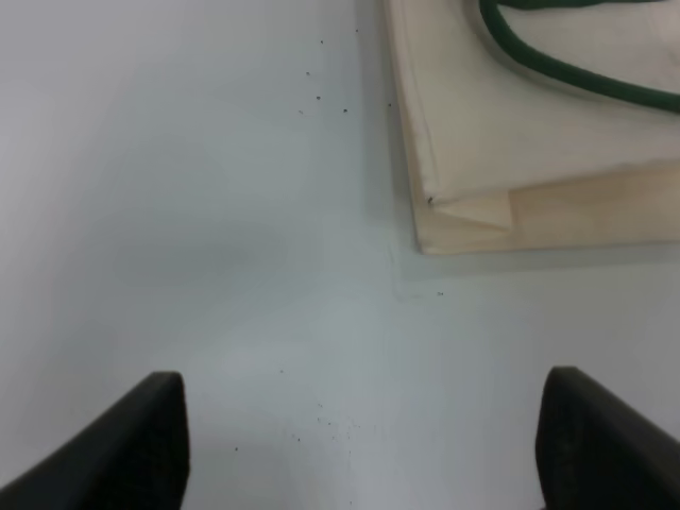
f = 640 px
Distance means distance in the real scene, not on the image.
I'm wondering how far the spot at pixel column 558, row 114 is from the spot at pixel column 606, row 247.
9.4 centimetres
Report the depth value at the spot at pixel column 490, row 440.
36.7 centimetres
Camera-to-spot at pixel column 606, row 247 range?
43.2 centimetres
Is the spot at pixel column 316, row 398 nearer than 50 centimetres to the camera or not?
yes
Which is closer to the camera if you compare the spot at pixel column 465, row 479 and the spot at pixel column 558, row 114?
the spot at pixel column 465, row 479
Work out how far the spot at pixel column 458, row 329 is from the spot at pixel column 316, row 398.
9.8 centimetres
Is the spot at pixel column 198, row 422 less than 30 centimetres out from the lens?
no
